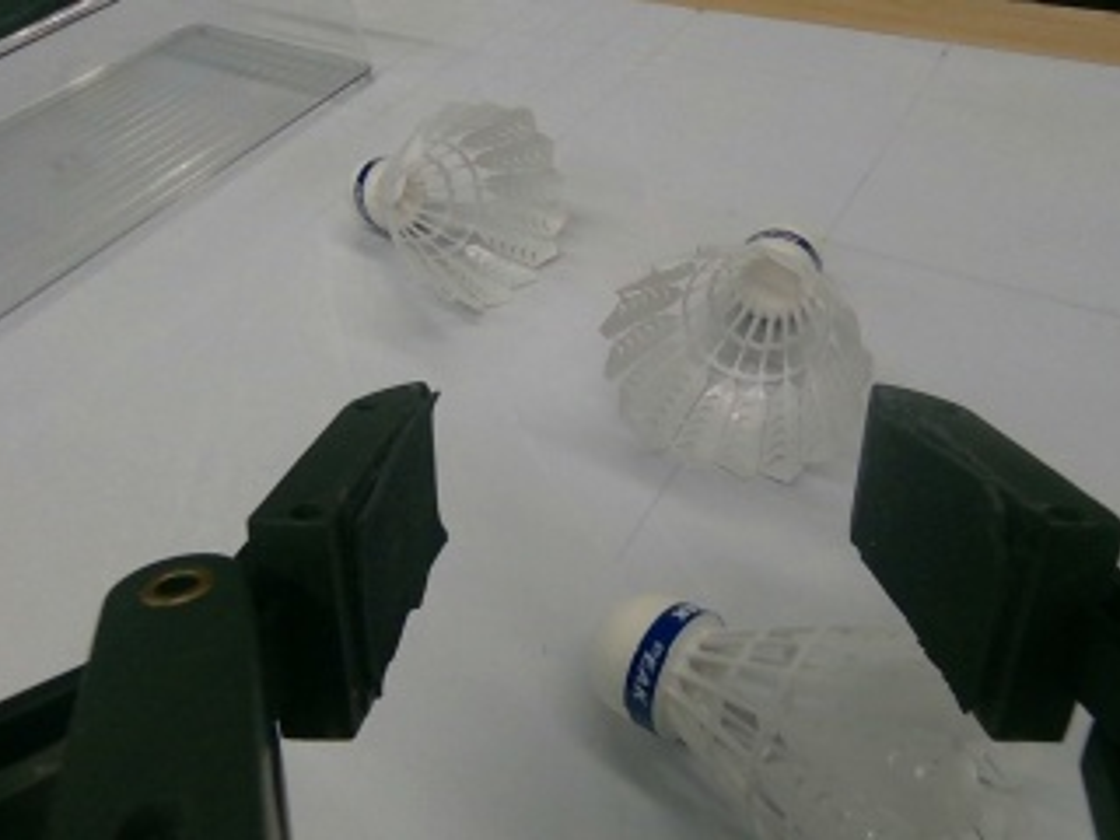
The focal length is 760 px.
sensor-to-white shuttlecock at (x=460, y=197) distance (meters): 0.27
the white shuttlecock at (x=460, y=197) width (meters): 0.06
